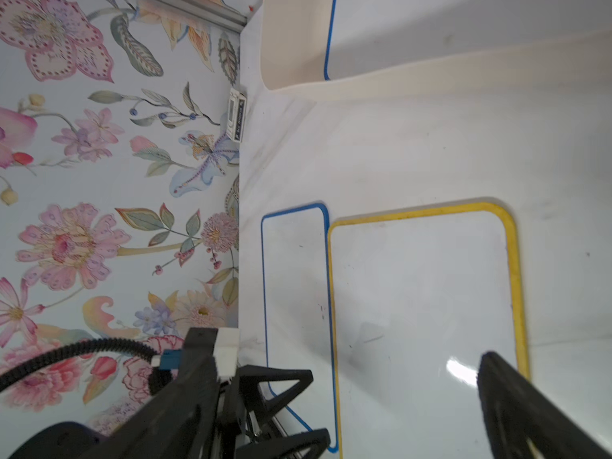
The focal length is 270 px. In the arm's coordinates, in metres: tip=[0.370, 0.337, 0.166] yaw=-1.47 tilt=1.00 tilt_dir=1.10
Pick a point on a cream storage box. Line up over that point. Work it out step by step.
Cream storage box: at (292, 46)
Going straight down, the gripper lands at: (522, 305)
Error right in the picture: about -0.258 m
Error up in the picture: about 0.277 m
Picture right, in the arm's axes = (cos(yaw), sin(yaw)) = (cos(-1.47), sin(-1.47)) = (0.101, -0.995)
Picture up, in the arm's axes = (-sin(yaw), cos(yaw)) = (0.995, 0.101)
Move = error right * picture right + error up * picture up = -0.258 * (0.101, -0.995) + 0.277 * (0.995, 0.101) = (0.250, 0.285) m
New position = tip + move = (0.370, 0.337) + (0.250, 0.285) = (0.620, 0.622) m
Distance to move = sqrt(0.250^2 + 0.285^2) = 0.379 m
Lined up before moving (within 0.02 m)? 0.379 >= 0.02, so no
